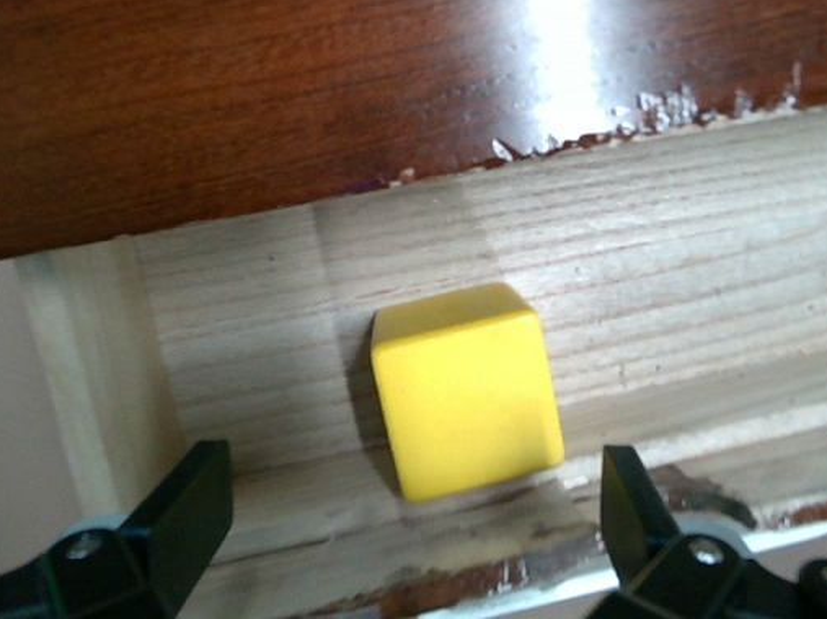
Lateral offset direction of the wooden box at (x=348, y=17) relative to the TCP: left or right?
[A] right
[B] left
-> [B]
